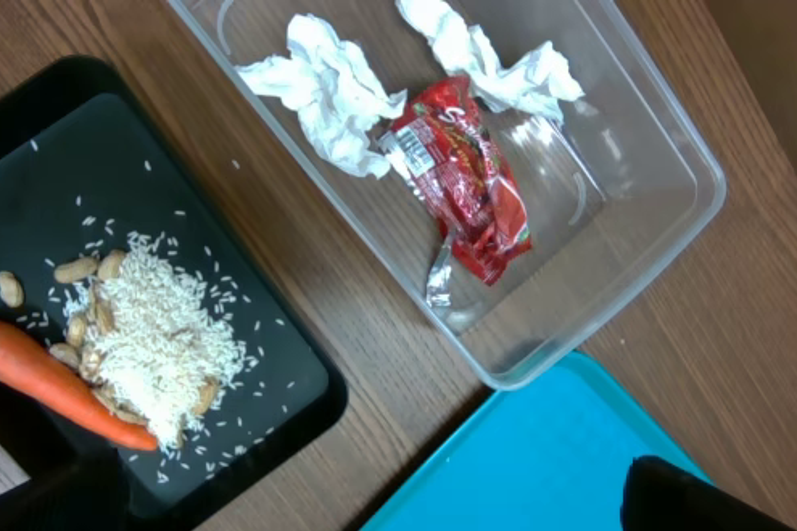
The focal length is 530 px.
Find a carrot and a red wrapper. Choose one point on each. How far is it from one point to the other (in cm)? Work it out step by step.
Carrot: pixel (0, 348), depth ≈ 30.8 cm
Red wrapper: pixel (441, 147), depth ≈ 34.5 cm
Difference in the image plane ≈ 29.6 cm
Depth difference = 34.5 − 30.8 = 3.7 cm
Straight-line distance = √(difference in the image plane² + depth difference²) = √(29.6² + 3.7²) = 29.8 cm
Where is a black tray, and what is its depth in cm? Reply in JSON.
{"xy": [58, 158], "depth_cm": 33.0}
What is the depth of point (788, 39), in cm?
37.0
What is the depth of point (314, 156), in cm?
35.9
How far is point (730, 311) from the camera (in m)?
0.421
